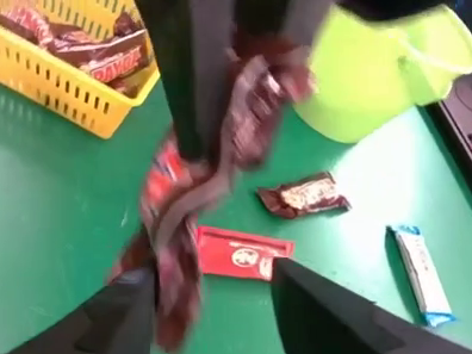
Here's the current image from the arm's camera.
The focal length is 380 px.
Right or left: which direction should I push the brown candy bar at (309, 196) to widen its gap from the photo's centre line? right
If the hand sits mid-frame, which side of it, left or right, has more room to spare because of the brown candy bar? left
